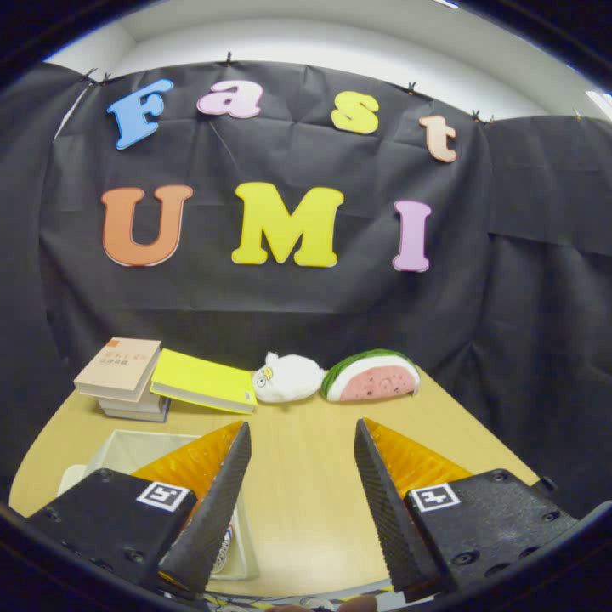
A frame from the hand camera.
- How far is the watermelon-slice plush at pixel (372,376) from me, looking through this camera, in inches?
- approx. 26.7 inches
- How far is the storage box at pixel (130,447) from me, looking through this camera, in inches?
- approx. 12.1 inches
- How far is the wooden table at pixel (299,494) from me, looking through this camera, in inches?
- approx. 15.0 inches
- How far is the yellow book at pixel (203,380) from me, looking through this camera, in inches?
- approx. 23.8 inches
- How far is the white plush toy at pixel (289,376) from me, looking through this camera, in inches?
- approx. 26.0 inches
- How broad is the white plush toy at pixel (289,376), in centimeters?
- approx. 17.7 centimeters
